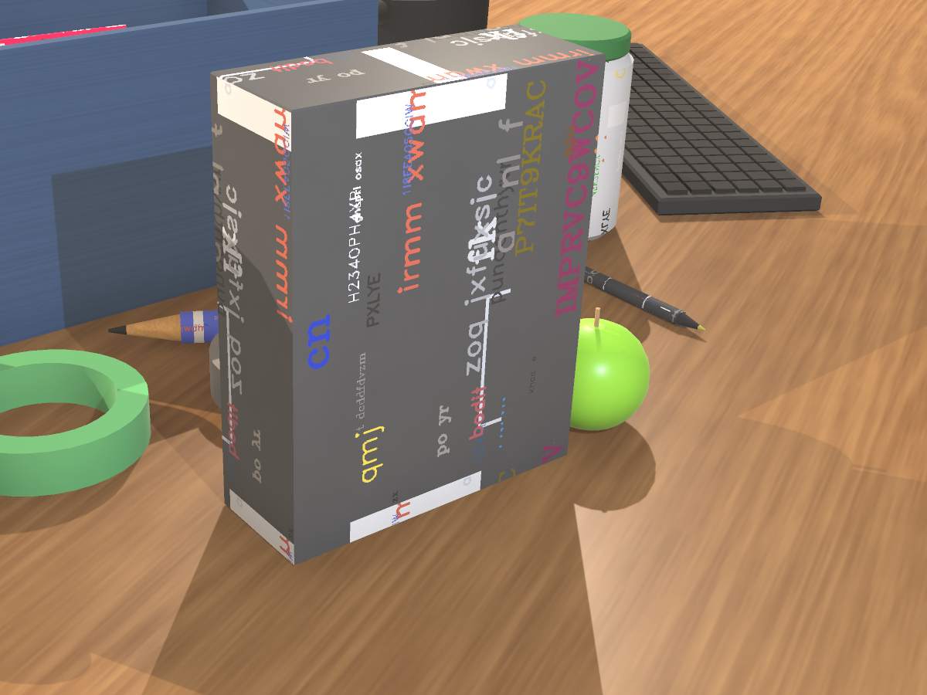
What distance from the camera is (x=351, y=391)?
605 millimetres

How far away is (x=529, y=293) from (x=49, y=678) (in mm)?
271

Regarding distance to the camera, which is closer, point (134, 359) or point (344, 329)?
point (344, 329)

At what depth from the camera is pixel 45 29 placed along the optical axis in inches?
37.37

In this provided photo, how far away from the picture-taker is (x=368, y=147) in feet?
1.832

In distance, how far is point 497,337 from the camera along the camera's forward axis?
0.651 m

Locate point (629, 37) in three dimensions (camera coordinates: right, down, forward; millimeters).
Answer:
(111, -208, 931)

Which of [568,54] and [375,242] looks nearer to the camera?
[375,242]

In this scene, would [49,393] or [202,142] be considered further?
[202,142]

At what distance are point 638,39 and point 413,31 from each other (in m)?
0.372

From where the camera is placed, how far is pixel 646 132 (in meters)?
1.155

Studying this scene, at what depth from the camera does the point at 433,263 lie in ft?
1.990

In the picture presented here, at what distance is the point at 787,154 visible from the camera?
3.854ft

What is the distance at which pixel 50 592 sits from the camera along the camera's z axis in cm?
59.9

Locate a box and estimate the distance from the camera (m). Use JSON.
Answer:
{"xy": [398, 275], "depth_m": 0.596}

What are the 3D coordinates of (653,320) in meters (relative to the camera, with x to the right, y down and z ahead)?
(0.120, -0.017, 0.872)

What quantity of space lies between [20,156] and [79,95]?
47mm

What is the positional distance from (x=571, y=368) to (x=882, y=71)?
2.875ft
